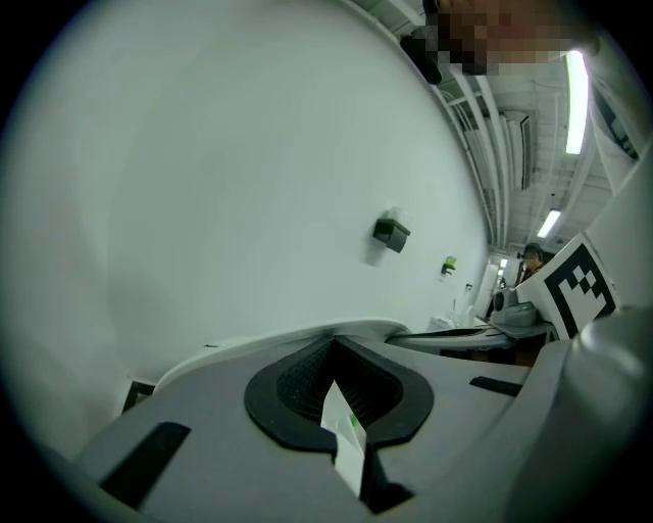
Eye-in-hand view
1. Give the depth of the surface at (303, 195) relative to the camera. Measure in inches. Just the number.
21.5
2. checking depth order, the surface at (191, 254) or the surface at (285, 149) nearer the camera?
surface at (191, 254)
3. Need depth of the surface at (462, 195) from the camera. Measure in inches. Just the number.
56.2
